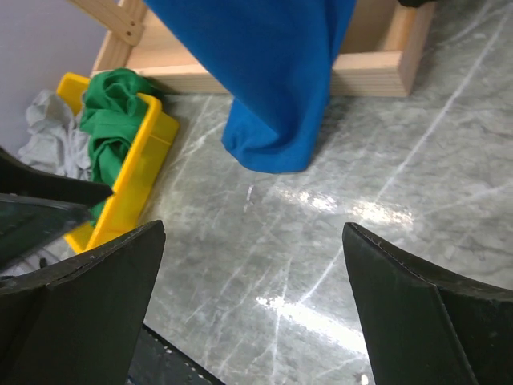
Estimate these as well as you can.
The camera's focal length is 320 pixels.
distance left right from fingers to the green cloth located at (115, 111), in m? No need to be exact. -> For the green cloth located at (115, 111): 0.21 m left.
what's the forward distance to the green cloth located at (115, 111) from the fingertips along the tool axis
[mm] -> The green cloth located at (115, 111) is 301 mm ahead.
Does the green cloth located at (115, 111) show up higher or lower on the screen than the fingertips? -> The green cloth located at (115, 111) is higher in the picture.
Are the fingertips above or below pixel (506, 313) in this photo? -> The fingertips appear above pixel (506, 313) in the photo.
